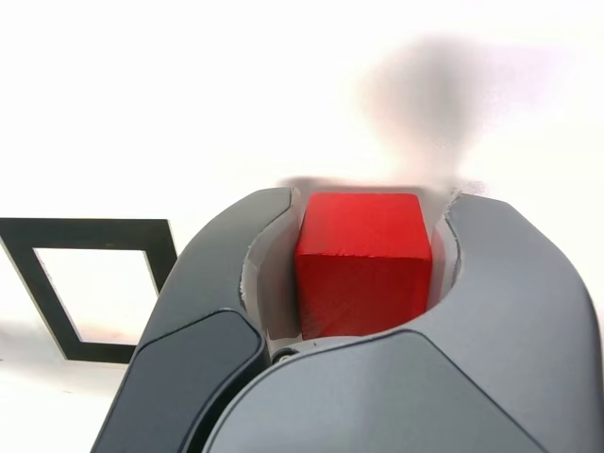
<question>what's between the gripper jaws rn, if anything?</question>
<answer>a red cube</answer>
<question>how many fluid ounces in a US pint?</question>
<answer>There are 16 US fluid ounces in a US pint.</answer>
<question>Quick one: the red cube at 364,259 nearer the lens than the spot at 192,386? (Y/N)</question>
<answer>N</answer>
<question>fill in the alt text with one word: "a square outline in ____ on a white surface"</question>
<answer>Black</answer>
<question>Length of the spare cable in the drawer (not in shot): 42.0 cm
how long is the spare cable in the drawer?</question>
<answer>The spare cable is 42.0 cm long.</answer>
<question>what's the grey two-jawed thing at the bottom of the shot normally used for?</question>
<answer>It's a gripper, used for grasping and moving objects.</answer>
